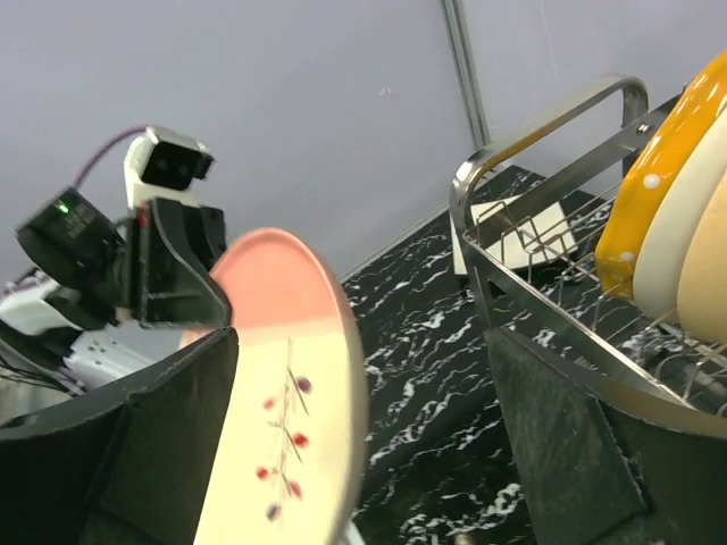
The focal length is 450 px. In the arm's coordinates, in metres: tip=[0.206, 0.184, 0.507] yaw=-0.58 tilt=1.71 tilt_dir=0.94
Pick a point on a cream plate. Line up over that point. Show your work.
Cream plate: at (286, 477)
Going straight down, the gripper lands: below the picture
Error right in the picture ≈ -0.073 m
Error up in the picture ≈ 0.001 m
Picture right, in the arm's axes = (cos(yaw), sin(yaw)) = (cos(-0.58), sin(-0.58)) = (0.836, -0.548)
Picture up, in the arm's axes = (-sin(yaw), cos(yaw)) = (0.548, 0.836)
Move = error right × picture right + error up × picture up = -0.073 × (0.836, -0.548) + 0.001 × (0.548, 0.836) = (-0.060, 0.041) m
Goal = tip + move = (0.206, 0.184) + (-0.060, 0.041) = (0.146, 0.225) m
Length of the move = √((-0.060)² + 0.041²) = 0.073 m
Lined up before the move (within 0.02 m)? 0.073 ≥ 0.02, so no
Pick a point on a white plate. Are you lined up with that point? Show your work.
White plate: at (662, 254)
Going straight down, the gripper lands: below the picture
Error right in the picture ≈ 0.129 m
Error up in the picture ≈ 0.068 m
Picture right, in the arm's axes = (cos(yaw), sin(yaw)) = (cos(-0.58), sin(-0.58)) = (0.836, -0.548)
Picture up, in the arm's axes = (-sin(yaw), cos(yaw)) = (0.548, 0.836)
Move = error right × picture right + error up × picture up = 0.129 × (0.836, -0.548) + 0.068 × (0.548, 0.836) = (0.145, -0.014) m
Goal = tip + move = (0.206, 0.184) + (0.145, -0.014) = (0.351, 0.170) m
Length of the move = √(0.145² + (-0.014)²) = 0.146 m
Lined up (within 0.02 m)? 0.146 ≥ 0.02, so no
